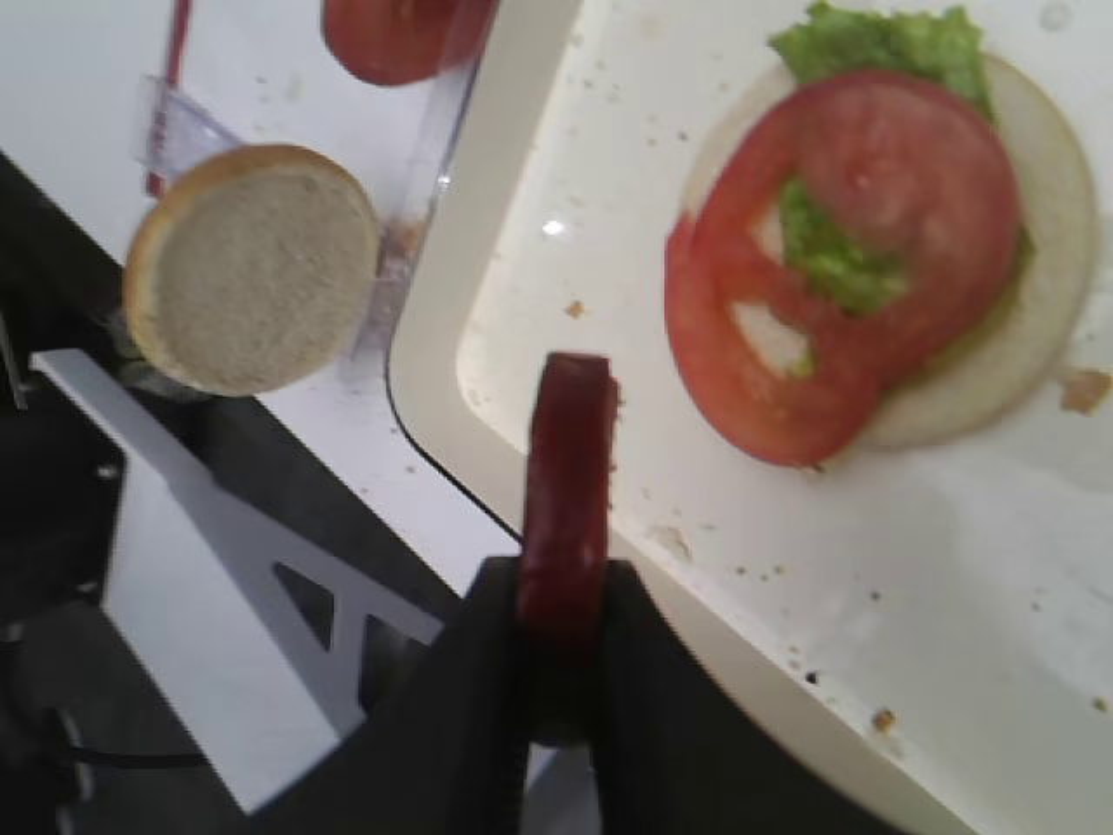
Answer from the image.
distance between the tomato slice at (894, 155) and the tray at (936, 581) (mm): 106
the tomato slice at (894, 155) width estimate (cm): 9
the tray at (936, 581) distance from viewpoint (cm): 21
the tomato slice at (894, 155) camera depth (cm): 18
